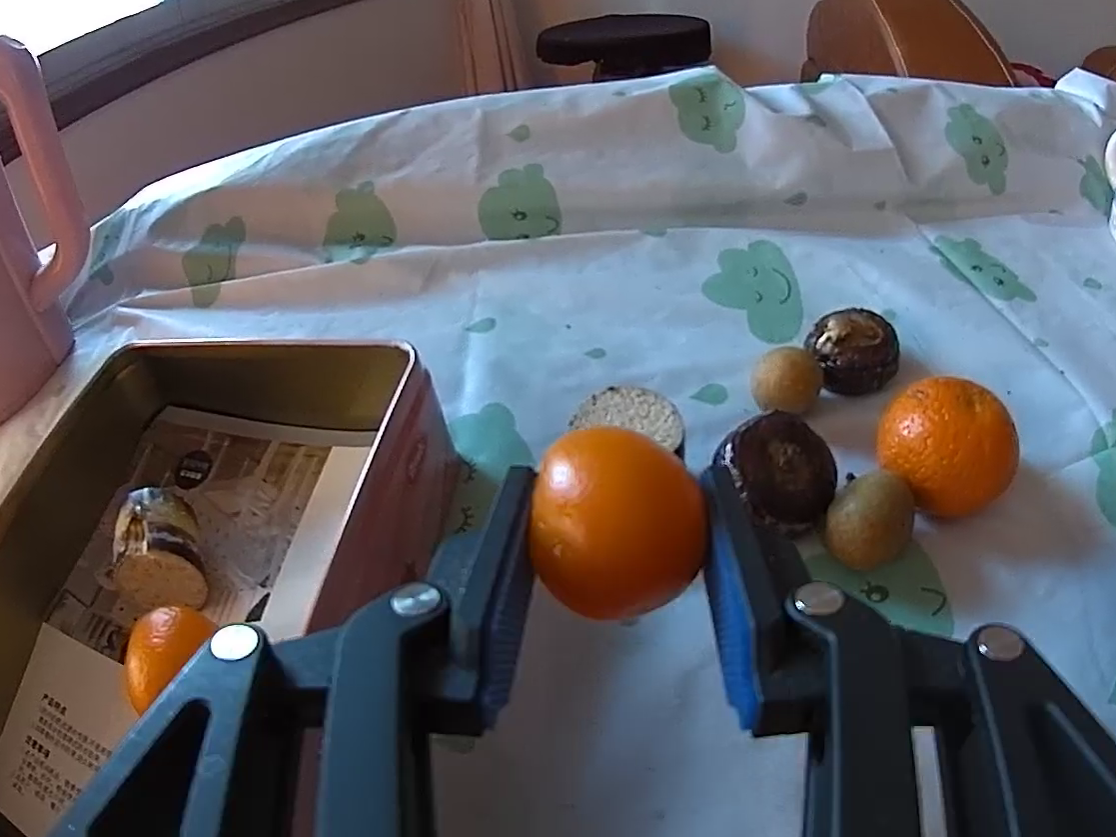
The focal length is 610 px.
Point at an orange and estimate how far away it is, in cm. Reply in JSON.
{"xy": [615, 510], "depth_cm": 9.8}
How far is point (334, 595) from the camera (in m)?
0.114
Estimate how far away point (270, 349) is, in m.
0.184
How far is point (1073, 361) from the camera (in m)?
0.210
